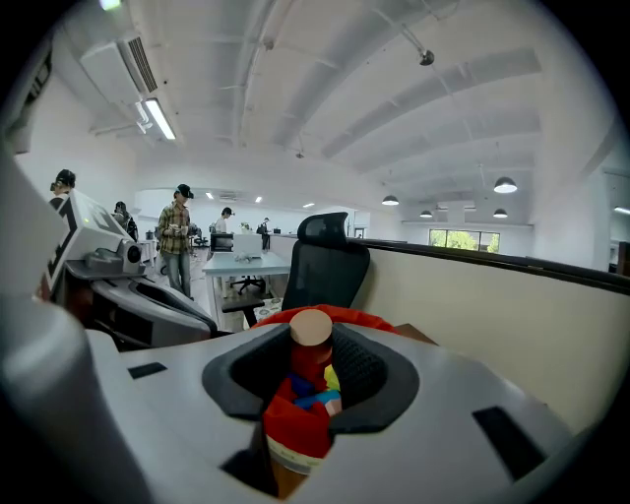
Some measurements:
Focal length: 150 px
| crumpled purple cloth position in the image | No crumpled purple cloth visible. |
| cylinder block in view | Yep. |
